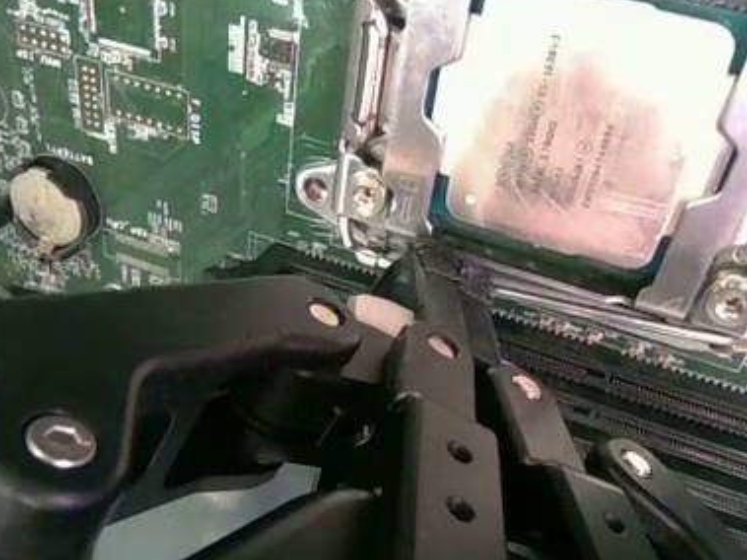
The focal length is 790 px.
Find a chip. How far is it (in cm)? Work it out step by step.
Position in the image: (578, 103)
Edge pixels: (436, 86), (727, 158)
Size in the image = √((727 - 436)² + (158 - 86)²) = 300 px
Physical size ≈ 4.9 cm
Distance = focal length × physical size / size in the image = 790 × 4.9 / 300 = 12.9 cm
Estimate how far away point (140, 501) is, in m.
0.094
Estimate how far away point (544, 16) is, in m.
0.121
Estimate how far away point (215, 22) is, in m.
0.149
